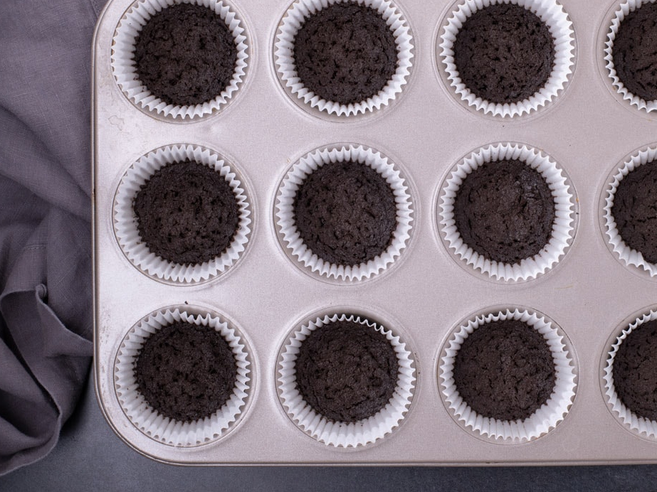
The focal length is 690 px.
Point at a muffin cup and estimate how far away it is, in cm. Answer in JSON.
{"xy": [129, 47], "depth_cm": 36.6}
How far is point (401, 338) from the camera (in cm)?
36.2
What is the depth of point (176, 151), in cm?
35.9
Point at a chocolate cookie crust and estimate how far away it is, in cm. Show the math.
Pixel: (346, 212)
Edge pixels: (317, 168), (374, 257)
Size in the image = √((374 − 317)² + (257 − 168)²) = 106 px
True size ≈ 5.6 cm
Distance from the camera = focal length × true size ÷ size in the image = 690 × 5.6 ÷ 106 = 36.5 cm
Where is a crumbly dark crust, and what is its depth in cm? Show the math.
Pixel: (505, 370)
Edge pixels: (464, 340), (547, 400)
Size in the image = √((547 − 464)² + (400 − 340)²) = 102 px
True size ≈ 5.5 cm
Distance from the camera = focal length × true size ÷ size in the image = 690 × 5.5 ÷ 102 = 37.2 cm
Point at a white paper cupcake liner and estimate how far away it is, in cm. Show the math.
Pixel: (319, 4)
Edge pixels: (277, 33), (411, 60)
Size in the image = √((411 − 277)² + (60 − 33)²) = 137 px
True size ≈ 7.1 cm
Distance from the camera = focal length × true size ÷ size in the image = 690 × 7.1 ÷ 137 = 35.8 cm
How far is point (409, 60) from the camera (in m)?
0.361
